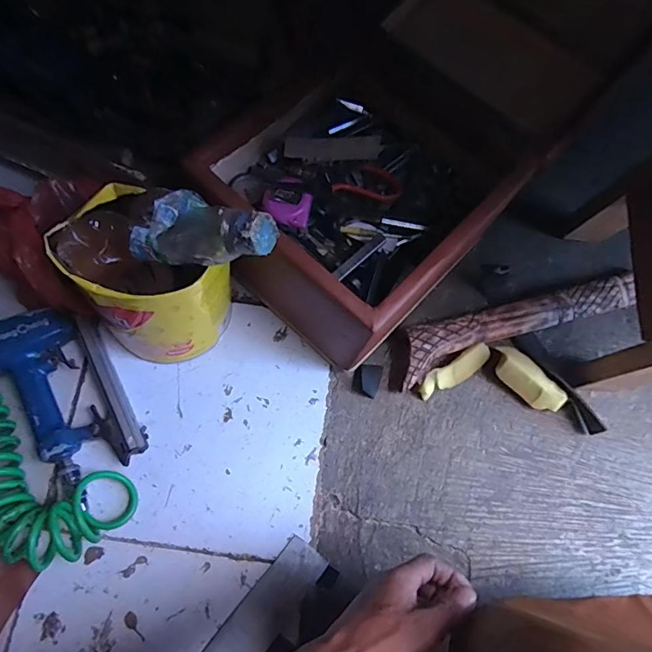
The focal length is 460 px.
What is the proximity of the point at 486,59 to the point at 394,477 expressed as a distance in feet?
1.645

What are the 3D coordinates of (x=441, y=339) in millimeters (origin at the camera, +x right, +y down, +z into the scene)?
(138, 19, 577)

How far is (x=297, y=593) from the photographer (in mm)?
461

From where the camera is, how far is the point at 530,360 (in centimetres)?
59.1

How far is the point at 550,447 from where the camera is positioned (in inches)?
22.26

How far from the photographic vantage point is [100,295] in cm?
40.6

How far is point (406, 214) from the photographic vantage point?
599mm

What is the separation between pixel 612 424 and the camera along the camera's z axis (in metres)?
0.582

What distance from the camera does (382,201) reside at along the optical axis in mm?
578

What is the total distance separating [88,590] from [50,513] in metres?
0.095

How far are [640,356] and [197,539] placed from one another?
1.659 feet

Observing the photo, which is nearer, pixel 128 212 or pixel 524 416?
pixel 128 212

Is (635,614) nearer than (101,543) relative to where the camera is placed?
Yes

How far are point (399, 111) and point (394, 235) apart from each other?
16.0cm

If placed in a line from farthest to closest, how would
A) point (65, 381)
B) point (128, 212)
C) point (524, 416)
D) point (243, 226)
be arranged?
point (524, 416) > point (65, 381) > point (128, 212) > point (243, 226)

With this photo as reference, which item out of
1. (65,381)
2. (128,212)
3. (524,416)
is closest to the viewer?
(128,212)

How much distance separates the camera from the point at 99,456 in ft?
1.581

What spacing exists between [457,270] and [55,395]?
0.517 metres

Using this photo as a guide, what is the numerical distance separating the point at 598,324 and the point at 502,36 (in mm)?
368

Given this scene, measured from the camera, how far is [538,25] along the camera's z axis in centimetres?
59.1

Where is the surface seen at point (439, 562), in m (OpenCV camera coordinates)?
(0.100, 0.210, 0.401)

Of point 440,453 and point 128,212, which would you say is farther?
point 440,453

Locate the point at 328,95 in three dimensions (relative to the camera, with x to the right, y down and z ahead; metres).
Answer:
(0.000, -0.283, 0.612)
